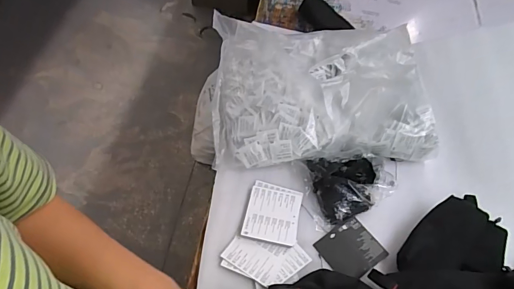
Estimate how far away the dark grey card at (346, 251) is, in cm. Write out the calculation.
Edges: (332, 229), (367, 272)
Actual span ≈ 9.6 cm
Span in pixels = sqrt((367 - 332)^2 + (272 - 229)^2) = 55 px
Focal length ≈ 370 px
Depth = focal length * actual span / span in pixels = 370 * 9.6 / 55 = 64.6 cm
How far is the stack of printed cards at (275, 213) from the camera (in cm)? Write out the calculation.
Edges: (281, 186), (267, 242)
Actual span ≈ 10.0 cm
Span in pixels = sqrt((281 - 267)^2 + (242 - 186)^2) = 58 px
Depth = focal length * actual span / span in pixels = 370 * 10.0 / 58 = 63.8 cm
